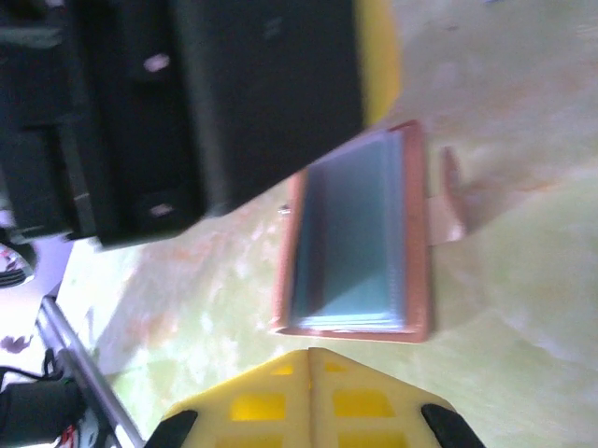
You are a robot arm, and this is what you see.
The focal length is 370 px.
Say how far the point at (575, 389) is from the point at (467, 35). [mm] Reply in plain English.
Just about 153 millimetres.

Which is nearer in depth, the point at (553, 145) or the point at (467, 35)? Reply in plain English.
The point at (553, 145) is in front.

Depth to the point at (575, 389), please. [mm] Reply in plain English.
Its depth is about 113 millimetres.

